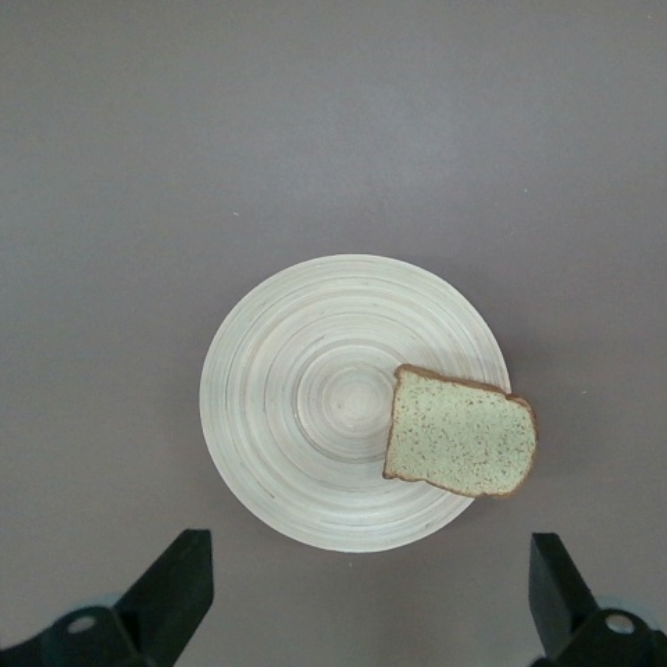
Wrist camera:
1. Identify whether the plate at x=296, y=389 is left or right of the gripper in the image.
left
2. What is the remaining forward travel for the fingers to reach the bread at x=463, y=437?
343 millimeters
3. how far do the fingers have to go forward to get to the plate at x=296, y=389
376 millimeters
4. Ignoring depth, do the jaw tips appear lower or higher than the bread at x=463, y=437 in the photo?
lower
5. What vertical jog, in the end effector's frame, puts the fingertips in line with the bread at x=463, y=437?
60 millimeters down
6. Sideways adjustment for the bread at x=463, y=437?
63 millimeters to the right
